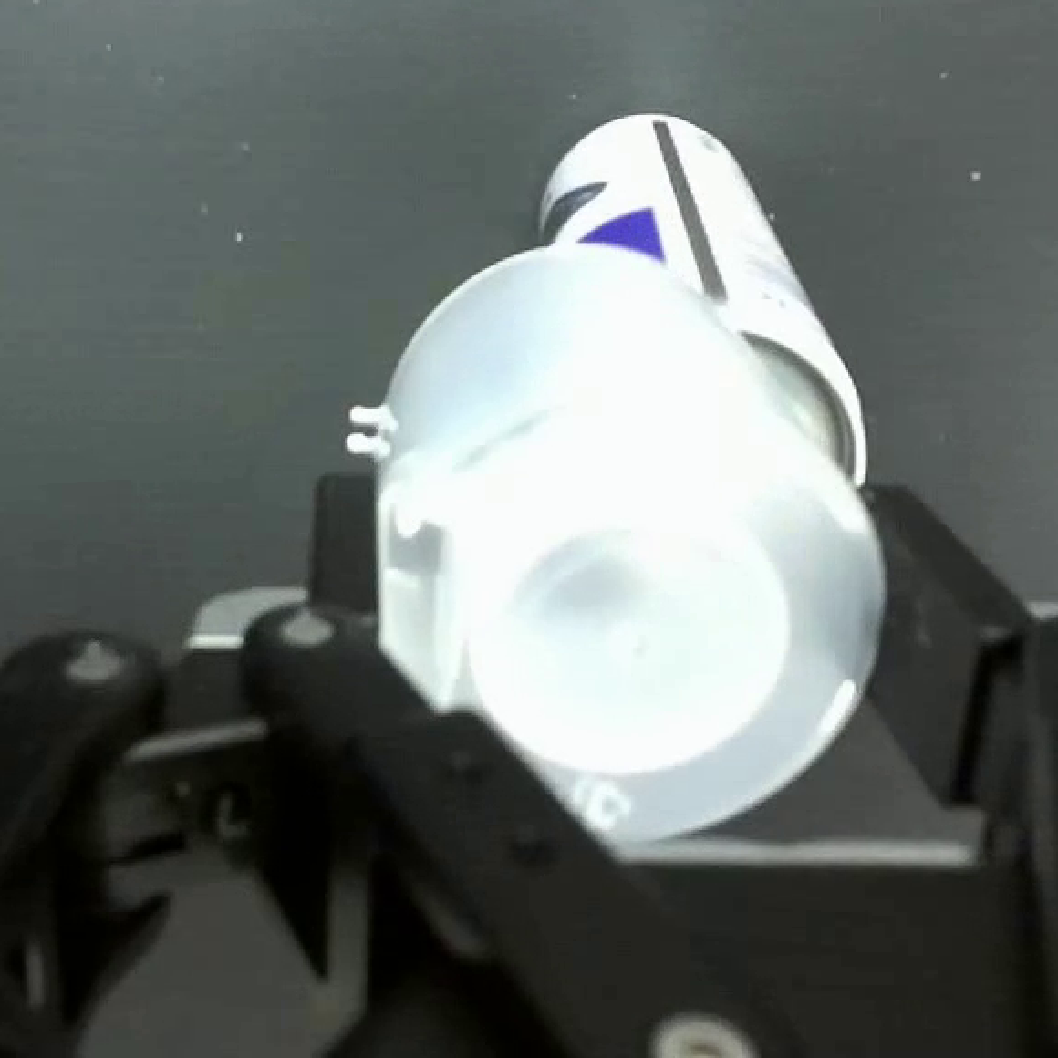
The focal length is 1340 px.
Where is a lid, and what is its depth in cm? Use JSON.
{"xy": [641, 548], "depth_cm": 14.7}
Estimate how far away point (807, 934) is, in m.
0.089
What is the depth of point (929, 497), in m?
0.423
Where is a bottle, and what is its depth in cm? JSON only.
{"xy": [703, 221], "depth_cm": 28.4}
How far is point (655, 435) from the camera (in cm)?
14.6
